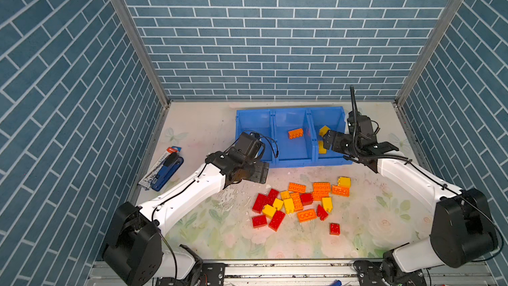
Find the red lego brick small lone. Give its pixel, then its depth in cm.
(334, 229), 83.6 cm
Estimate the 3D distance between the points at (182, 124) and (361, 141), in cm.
82.3
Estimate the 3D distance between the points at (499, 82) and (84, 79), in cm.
123.3
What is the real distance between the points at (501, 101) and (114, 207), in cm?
130.8
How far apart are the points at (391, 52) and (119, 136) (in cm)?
114.9
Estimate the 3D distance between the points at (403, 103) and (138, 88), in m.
1.266
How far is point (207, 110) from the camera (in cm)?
122.1
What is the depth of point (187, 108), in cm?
123.8
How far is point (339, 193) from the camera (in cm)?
94.4
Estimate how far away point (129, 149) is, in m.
0.965
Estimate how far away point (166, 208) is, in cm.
45.8
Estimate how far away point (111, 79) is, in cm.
86.2
